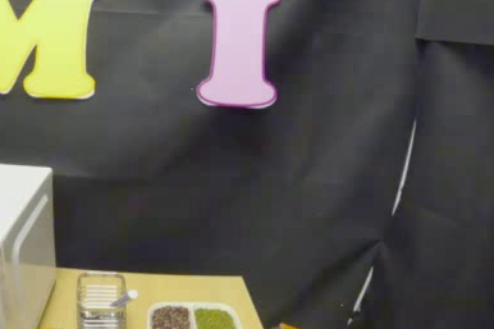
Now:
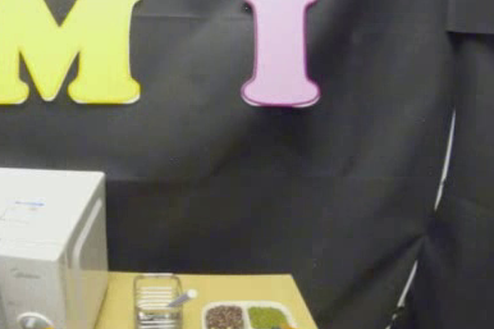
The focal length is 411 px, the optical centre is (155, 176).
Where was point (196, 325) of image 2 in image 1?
[141, 325]
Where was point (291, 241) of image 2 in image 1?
[242, 242]
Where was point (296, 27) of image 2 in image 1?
[256, 28]
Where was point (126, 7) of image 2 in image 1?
[85, 1]
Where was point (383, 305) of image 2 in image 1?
[337, 309]
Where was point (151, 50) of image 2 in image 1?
[108, 46]
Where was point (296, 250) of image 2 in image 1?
[247, 251]
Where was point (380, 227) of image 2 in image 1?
[335, 231]
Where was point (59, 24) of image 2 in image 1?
[18, 18]
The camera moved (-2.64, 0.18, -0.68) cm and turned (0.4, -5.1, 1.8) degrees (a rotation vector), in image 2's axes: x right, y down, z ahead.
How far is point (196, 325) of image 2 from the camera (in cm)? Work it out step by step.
In image 1: (141, 325)
Lens distortion: too large to triangulate
Depth by eye ≈ 64.2 cm
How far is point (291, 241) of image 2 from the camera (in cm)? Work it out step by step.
In image 1: (242, 242)
Lens distortion: too large to triangulate
Depth by eye ≈ 89.9 cm
